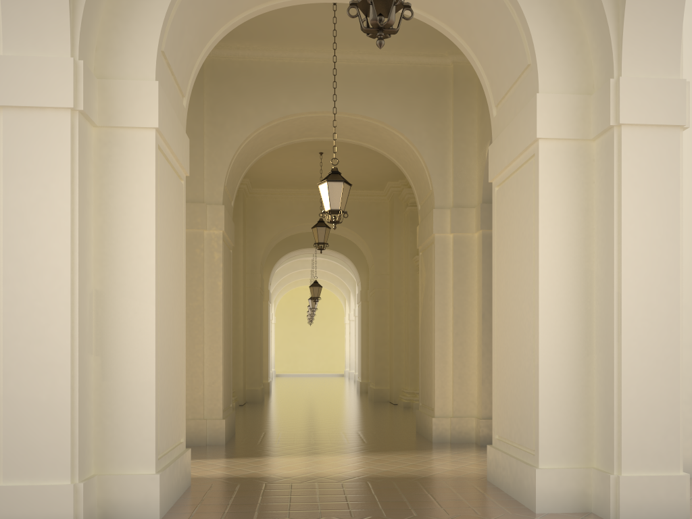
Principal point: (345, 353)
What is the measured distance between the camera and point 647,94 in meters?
5.30

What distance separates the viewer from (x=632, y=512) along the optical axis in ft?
17.3

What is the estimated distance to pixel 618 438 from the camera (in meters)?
5.35

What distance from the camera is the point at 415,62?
33.1 feet

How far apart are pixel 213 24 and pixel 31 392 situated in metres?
4.36

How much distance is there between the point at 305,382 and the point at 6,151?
27.0 meters

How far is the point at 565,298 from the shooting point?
18.7 feet

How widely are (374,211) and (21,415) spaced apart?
1502cm

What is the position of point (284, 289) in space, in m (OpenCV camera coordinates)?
(-4.09, -4.30, 39.56)

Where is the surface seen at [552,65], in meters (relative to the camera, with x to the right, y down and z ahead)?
(1.98, -2.76, 5.68)

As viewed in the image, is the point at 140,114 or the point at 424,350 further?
the point at 424,350

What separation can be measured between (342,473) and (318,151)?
32.4 ft

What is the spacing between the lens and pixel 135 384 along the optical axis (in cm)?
540

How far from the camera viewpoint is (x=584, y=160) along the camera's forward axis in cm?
570

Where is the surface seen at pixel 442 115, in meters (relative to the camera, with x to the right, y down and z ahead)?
(1.65, -4.09, 10.16)

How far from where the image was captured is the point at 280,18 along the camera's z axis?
8966 mm

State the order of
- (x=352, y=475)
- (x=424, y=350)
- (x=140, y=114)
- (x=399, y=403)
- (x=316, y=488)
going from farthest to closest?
(x=399, y=403) → (x=424, y=350) → (x=352, y=475) → (x=316, y=488) → (x=140, y=114)

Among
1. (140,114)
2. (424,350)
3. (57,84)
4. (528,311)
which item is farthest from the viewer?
(424,350)

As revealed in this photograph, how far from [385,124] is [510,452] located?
6.32 metres

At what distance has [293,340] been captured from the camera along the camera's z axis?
148ft

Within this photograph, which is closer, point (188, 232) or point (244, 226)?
point (188, 232)

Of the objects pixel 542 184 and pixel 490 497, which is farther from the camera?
pixel 490 497

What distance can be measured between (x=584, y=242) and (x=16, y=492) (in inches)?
218
